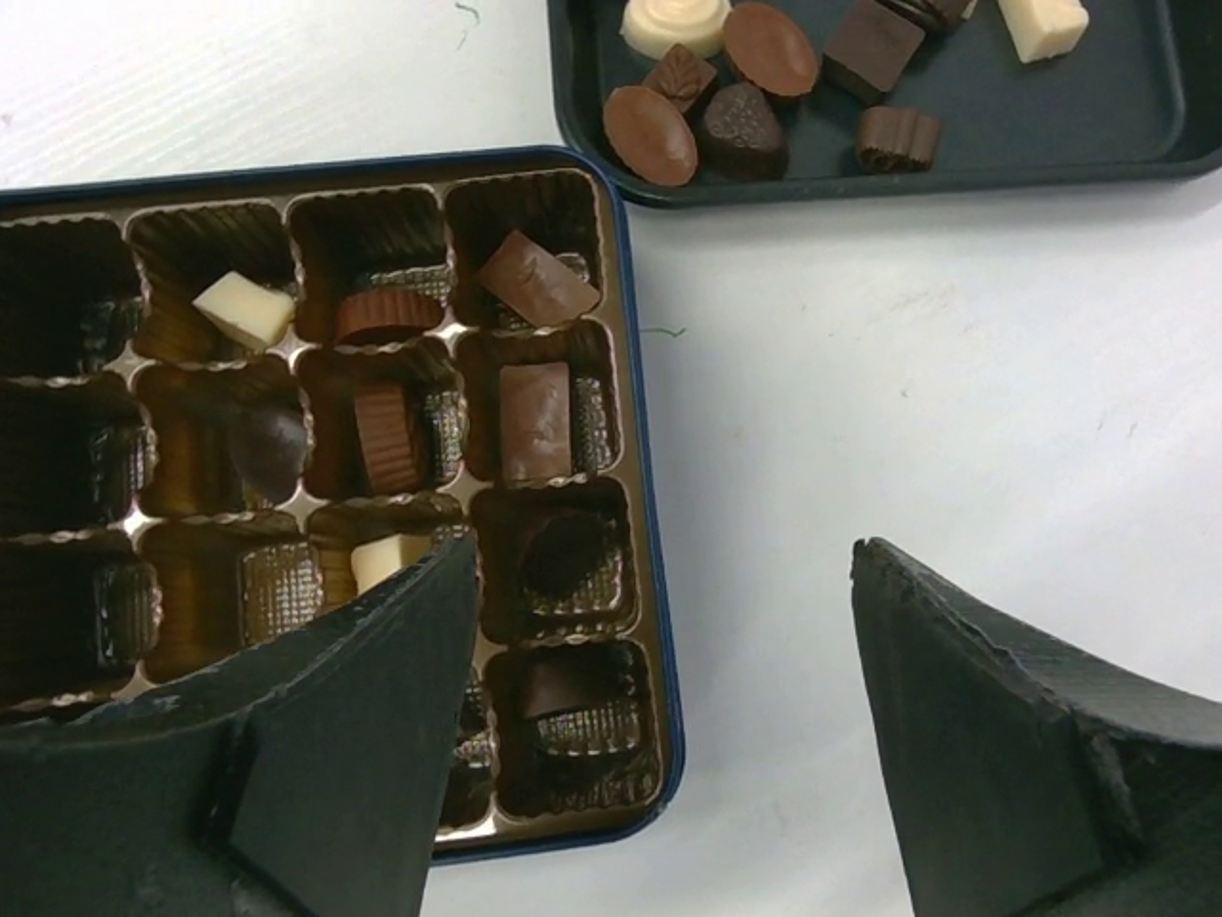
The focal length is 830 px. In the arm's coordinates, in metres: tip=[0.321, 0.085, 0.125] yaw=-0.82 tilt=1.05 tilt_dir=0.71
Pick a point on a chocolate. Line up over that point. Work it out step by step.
Chocolate: at (644, 125)
Where the gripper would land: (650, 565)
Error right in the image ~ -0.001 m
Error up in the image ~ 0.144 m
Image right, in the arm's axes = (cos(yaw), sin(yaw)) = (cos(-0.82), sin(-0.82)) = (0.682, -0.731)
Image up, in the arm's axes = (-sin(yaw), cos(yaw)) = (0.731, 0.682)
Move = error right * image right + error up * image up = -0.001 * (0.682, -0.731) + 0.144 * (0.731, 0.682) = (0.105, 0.099) m
New position = tip + move = (0.321, 0.085) + (0.105, 0.099) = (0.426, 0.184) m
Distance to move = sqrt(0.105**2 + 0.099**2) = 0.144 m
Already lined up (within 0.02 m)? 0.144 >= 0.02, so no
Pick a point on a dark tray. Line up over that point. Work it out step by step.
Dark tray: at (1144, 106)
Where the gripper would land: (650, 565)
Error right in the image ~ 0.180 m
Error up in the image ~ 0.167 m
Image right, in the arm's axes = (cos(yaw), sin(yaw)) = (cos(-0.82), sin(-0.82)) = (0.682, -0.731)
Image up, in the arm's axes = (-sin(yaw), cos(yaw)) = (0.731, 0.682)
Move = error right * image right + error up * image up = 0.180 * (0.682, -0.731) + 0.167 * (0.731, 0.682) = (0.245, -0.018) m
New position = tip + move = (0.321, 0.085) + (0.245, -0.018) = (0.566, 0.067) m
Distance to move = sqrt(0.245**2 + (-0.018)**2) = 0.246 m
Already lined up (within 0.02 m)? 0.246 >= 0.02, so no
